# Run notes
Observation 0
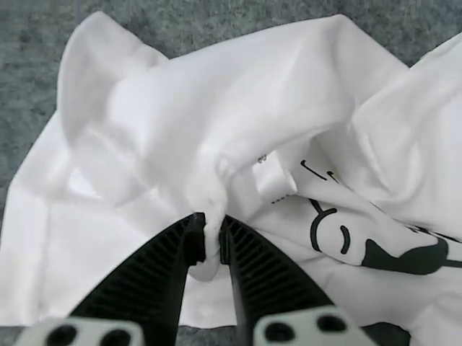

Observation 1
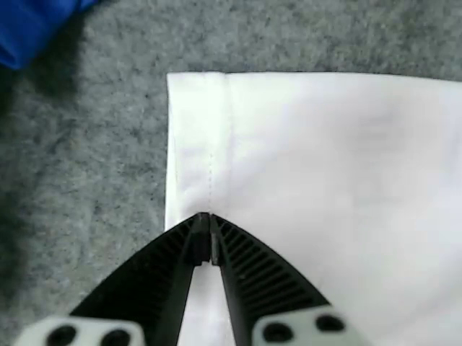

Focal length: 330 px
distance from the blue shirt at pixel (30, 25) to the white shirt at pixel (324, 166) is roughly 0.109 m
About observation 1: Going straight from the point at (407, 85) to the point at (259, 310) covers 0.100 m.
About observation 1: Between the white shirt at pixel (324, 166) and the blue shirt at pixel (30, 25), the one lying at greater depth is the white shirt.
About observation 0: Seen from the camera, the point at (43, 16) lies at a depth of 0.160 m.
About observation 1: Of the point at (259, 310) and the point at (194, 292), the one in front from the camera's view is the point at (259, 310).
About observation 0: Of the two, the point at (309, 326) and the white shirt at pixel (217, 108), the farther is the white shirt at pixel (217, 108).
